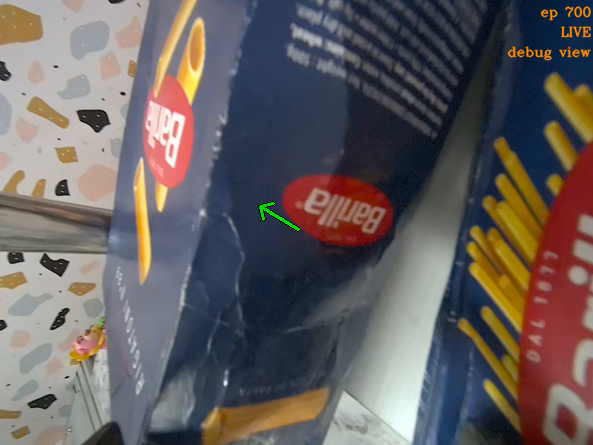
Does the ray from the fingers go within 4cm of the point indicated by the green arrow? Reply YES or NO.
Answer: NO
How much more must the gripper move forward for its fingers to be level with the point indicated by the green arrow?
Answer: 1.3cm
